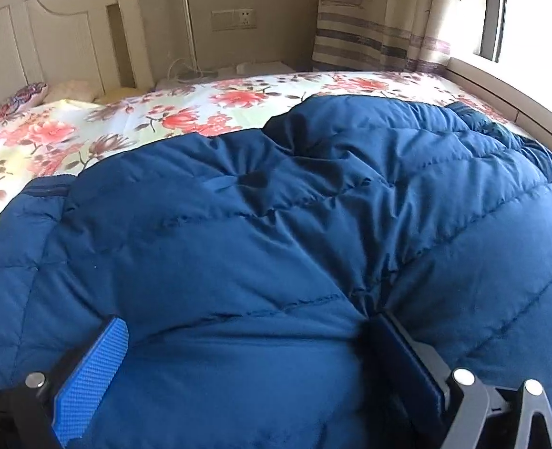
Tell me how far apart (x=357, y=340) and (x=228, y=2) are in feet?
3.98

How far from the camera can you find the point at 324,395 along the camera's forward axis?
0.296 ft

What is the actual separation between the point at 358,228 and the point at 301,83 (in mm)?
380

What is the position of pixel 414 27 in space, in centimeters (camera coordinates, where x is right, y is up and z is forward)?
(32.5, 44.5, 50.7)

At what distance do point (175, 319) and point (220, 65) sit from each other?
3.890ft

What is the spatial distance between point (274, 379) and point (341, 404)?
0.086 ft

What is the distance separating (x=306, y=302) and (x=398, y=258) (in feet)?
0.16

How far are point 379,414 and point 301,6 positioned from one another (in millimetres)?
1319

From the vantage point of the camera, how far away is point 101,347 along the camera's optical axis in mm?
80

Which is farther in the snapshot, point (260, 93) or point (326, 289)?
point (260, 93)

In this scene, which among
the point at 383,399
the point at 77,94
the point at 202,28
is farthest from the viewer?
the point at 202,28

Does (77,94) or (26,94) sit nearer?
(26,94)

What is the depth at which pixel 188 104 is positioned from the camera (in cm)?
37.7

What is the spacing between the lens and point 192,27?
0.92m

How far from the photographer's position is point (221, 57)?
1.03 metres

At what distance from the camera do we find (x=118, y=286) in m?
0.11

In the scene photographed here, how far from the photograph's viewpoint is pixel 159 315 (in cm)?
10.3

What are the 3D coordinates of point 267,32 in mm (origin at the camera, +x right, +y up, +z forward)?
(-18, 784, 1020)

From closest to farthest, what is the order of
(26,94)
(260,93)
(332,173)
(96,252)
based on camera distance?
(96,252) → (332,173) → (260,93) → (26,94)

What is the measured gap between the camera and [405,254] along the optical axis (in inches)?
5.02

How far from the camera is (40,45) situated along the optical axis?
68.8 cm

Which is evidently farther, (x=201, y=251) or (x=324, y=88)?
(x=324, y=88)

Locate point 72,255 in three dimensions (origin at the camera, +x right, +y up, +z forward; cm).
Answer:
(-9.4, -1.4, 11.3)
